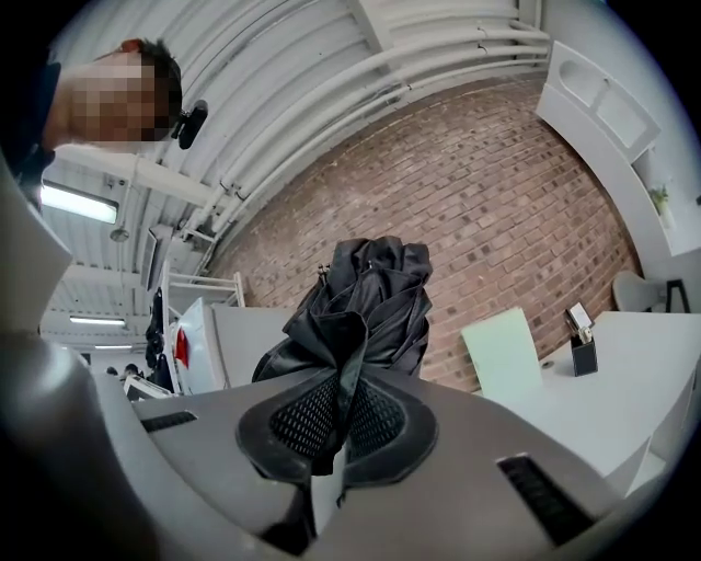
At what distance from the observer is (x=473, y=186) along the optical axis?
0.699 meters

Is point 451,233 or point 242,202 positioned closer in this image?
point 451,233

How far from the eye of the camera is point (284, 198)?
52.09 inches

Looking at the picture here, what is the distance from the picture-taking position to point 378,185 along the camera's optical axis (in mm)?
945

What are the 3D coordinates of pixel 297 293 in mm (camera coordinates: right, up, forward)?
(-337, -91, 1101)

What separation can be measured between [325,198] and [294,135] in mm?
584

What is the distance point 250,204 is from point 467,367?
2.012 m

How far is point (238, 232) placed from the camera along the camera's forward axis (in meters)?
1.623

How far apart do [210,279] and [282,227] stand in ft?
2.386

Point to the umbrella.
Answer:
(367,293)

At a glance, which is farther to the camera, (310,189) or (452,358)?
(310,189)

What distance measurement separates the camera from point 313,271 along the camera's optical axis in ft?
3.489

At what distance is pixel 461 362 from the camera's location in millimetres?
635

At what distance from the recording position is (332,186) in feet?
3.620

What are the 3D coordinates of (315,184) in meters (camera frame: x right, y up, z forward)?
(-0.240, 0.744, 1.178)

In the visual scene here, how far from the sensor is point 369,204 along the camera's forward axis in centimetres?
95.3

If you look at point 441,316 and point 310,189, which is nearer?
point 441,316

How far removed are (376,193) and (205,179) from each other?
1702mm
